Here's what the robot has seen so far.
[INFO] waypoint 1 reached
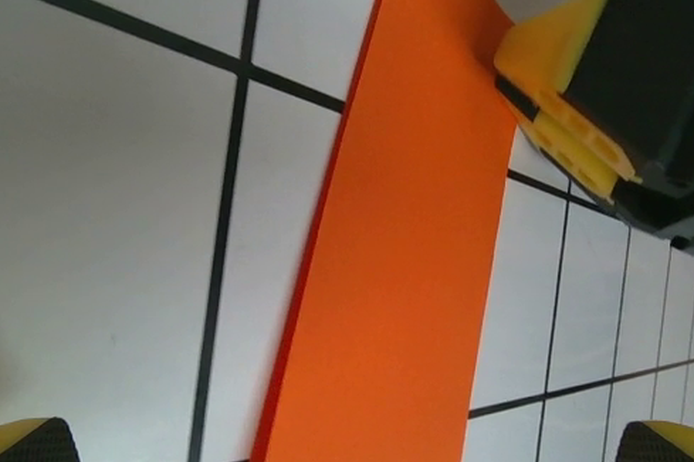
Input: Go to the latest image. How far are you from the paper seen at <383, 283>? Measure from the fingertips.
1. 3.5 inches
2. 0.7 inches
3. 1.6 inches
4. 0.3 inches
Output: 1.
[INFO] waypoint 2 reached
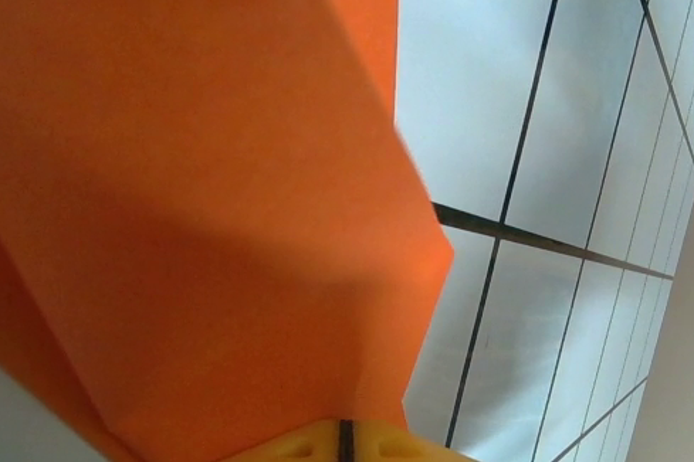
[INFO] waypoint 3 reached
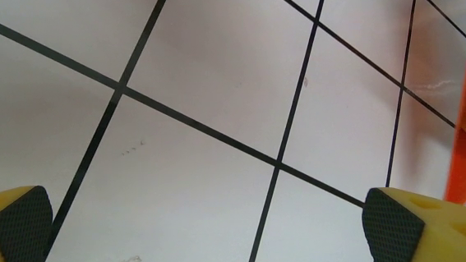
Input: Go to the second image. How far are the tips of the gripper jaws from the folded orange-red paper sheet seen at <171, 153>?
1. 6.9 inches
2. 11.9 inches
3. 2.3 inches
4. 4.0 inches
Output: 3.
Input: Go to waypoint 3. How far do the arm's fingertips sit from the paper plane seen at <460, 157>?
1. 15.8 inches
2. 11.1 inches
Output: 2.
